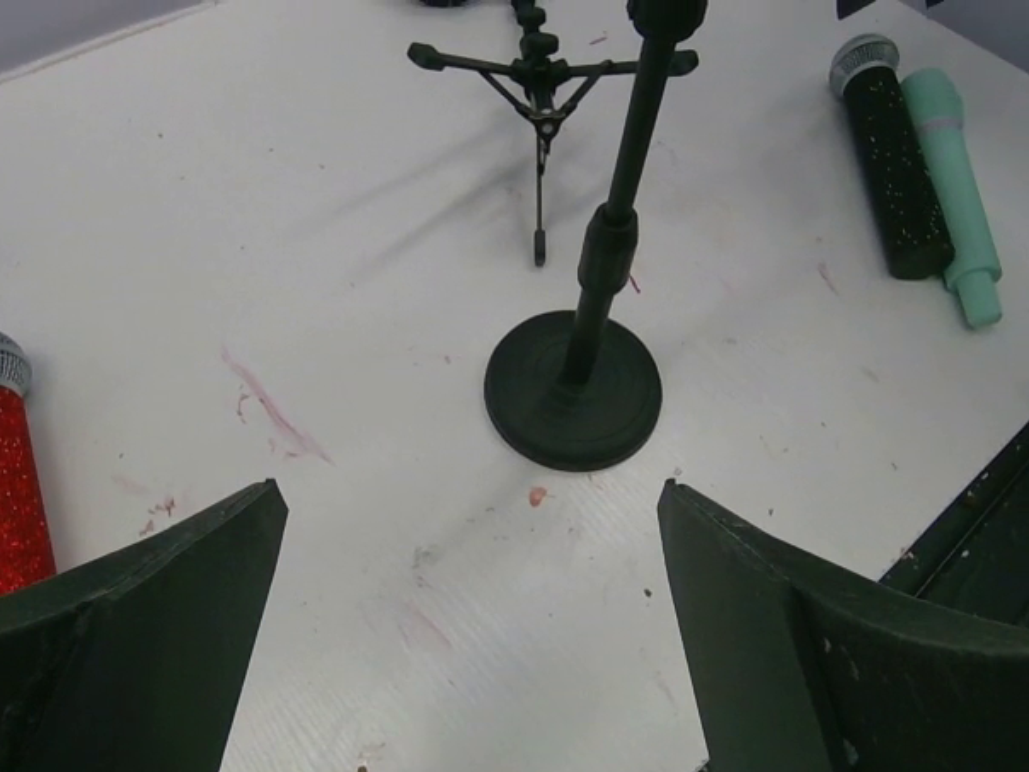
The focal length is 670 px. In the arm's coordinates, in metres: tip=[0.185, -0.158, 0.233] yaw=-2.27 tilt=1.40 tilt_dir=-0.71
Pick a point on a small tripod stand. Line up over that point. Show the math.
Small tripod stand: at (540, 75)
Going straight down, the gripper lands at: (474, 670)
Error right in the image ≈ 0.041 m
Error up in the image ≈ 0.361 m
Image right, in the arm's axes = (cos(yaw), sin(yaw)) = (cos(-2.27), sin(-2.27)) = (-0.644, -0.765)
Image up, in the arm's axes = (-sin(yaw), cos(yaw)) = (0.765, -0.644)
Move = error right × image right + error up × image up = 0.041 × (-0.644, -0.765) + 0.361 × (0.765, -0.644) = (0.250, -0.264) m
Goal = tip + move = (0.185, -0.158) + (0.250, -0.264) = (0.435, -0.422) m
Length of the move = √(0.250² + (-0.264)²) = 0.364 m
Already lined up (within 0.02 m)? 0.364 ≥ 0.02, so no
